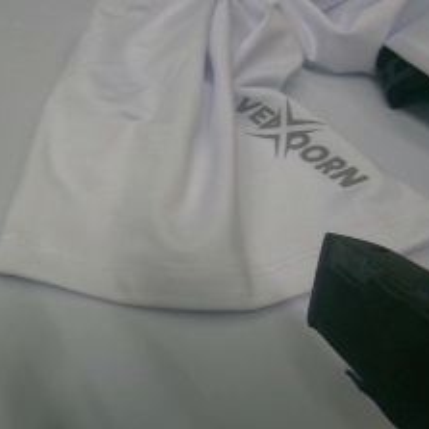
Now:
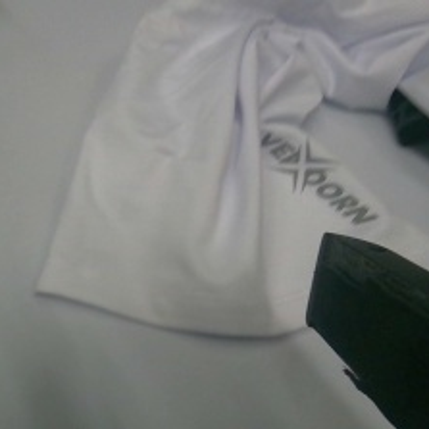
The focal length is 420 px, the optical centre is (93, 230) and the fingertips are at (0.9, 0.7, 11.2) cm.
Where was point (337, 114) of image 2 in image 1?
[321, 78]
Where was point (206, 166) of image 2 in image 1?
[174, 127]
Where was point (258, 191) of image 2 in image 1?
[232, 151]
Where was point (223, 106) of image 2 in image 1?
[191, 65]
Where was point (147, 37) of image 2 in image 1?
[111, 3]
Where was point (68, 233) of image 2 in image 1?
[24, 208]
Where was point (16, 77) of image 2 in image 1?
out of view
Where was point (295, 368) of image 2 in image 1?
[279, 344]
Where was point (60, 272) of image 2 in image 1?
[14, 249]
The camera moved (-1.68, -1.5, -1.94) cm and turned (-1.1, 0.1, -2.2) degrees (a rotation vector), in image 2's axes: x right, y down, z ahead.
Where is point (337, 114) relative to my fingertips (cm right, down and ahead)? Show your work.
In image 1: (321, 78)
Lens distortion: small
Corrected for the turn = (321, 78) rotated by (1.1, -0.1, 2.2) degrees = (327, 78)
Parallax in y = 78 - 114 = -36 px
Pixels from centre = 78 - 230 = -152 px
Depth = (focal length · move down - pixels from centre · move ahead) / parallax = (420 · (-1.5) - (-152) · (-1.94)) / (-36) = (-630 - 294.88) / (-36) = -924.88 / (-36) = 25.7 cm
Right of the camera ≈ 15.1 cm
Down from the camera ≈ -7.2 cm
From the fingertips = (right, down, depth) - fingertips = (15.1, -7.2, 25.7) - (0.9, 0.7, 11.2) = (14.2, -7.9, 14.5) cm
Between the fingers? no
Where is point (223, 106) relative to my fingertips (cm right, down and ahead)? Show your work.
In image 1: (191, 65)
Lens distortion: small
Corrected for the turn = (191, 65) rotated by (1.1, -0.1, 2.2) degrees = (197, 60)
Parallax in y = 60 - 106 = -46 px
Pixels from centre = 60 - 230 = -170 px
Depth = (focal length · move down - pixels from centre · move ahead) / parallax = (420 · (-1.5) - (-170) · (-1.94)) / (-46) = (-630 - 329.8) / (-46) = -959.8 / (-46) = 20.9 cm
Right of the camera = (x - centre x) · depth / focal length = (223 - 93) · 20.9 / 420 = 6.5 cm
Down from the camera = (y - centre y) · depth / focal length = (106 - 230) · 20.9 / 420 = -6.2 cm
From the fingertips = (right, down, depth) - fingertips = (6.5, -6.2, 20.9) - (0.9, 0.7, 11.2) = (5.6, -6.9, 9.7) cm
Between the fingers? no
